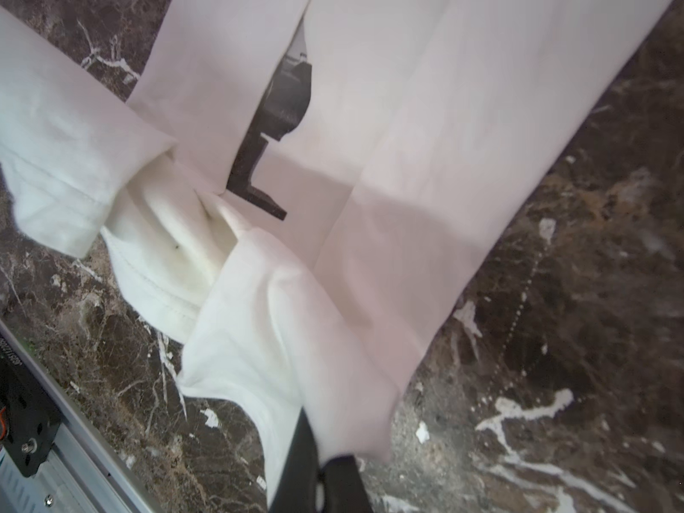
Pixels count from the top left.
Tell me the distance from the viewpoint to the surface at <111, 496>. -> 9.1 inches
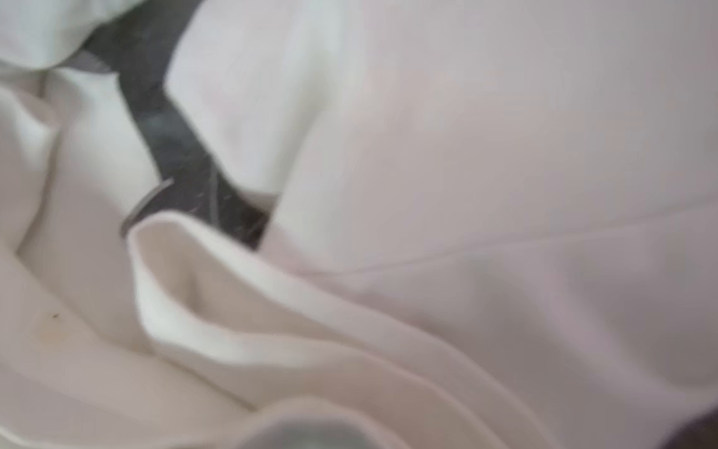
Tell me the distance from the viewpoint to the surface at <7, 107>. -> 4.1 inches
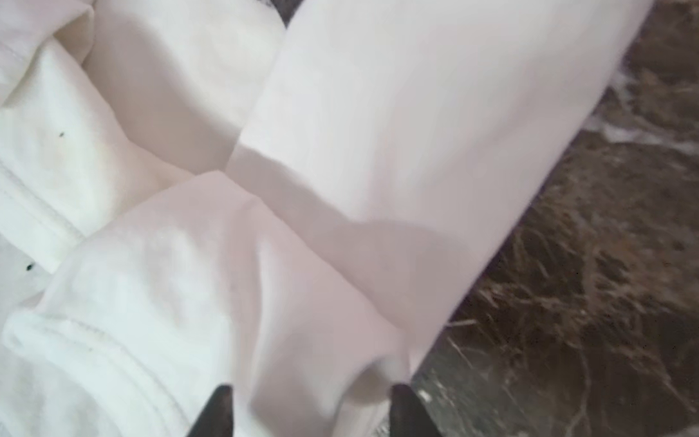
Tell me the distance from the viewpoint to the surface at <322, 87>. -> 5.2 inches
